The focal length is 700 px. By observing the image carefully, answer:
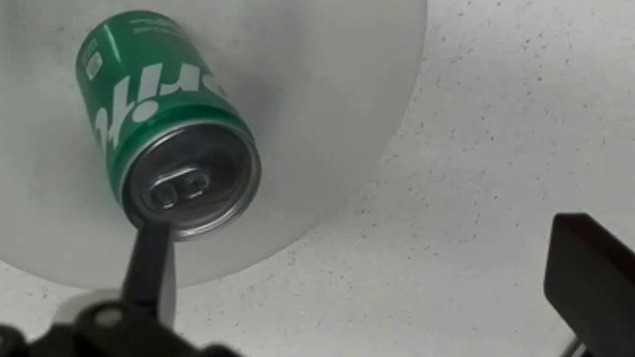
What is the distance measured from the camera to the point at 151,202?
0.820 feet

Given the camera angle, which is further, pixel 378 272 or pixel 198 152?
pixel 378 272

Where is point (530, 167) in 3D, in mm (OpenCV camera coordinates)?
(140, -8, 488)

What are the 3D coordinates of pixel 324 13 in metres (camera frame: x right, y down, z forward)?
(0.003, -0.083, 0.354)

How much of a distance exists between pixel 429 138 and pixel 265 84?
0.402ft

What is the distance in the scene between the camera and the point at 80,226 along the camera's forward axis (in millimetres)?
310

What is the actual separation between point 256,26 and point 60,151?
113mm

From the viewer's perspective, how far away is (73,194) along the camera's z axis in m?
0.313

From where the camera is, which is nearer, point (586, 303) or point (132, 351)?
point (132, 351)

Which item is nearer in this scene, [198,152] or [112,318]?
[112,318]

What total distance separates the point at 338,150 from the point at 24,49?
0.536 ft

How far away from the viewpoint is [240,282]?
440mm

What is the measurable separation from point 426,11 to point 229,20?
0.107 m

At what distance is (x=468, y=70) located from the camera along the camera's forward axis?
1.373ft

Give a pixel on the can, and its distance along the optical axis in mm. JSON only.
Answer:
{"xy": [156, 79], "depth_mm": 258}

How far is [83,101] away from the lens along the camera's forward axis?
295 millimetres

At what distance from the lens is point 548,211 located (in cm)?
52.4

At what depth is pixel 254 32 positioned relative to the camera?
345 mm
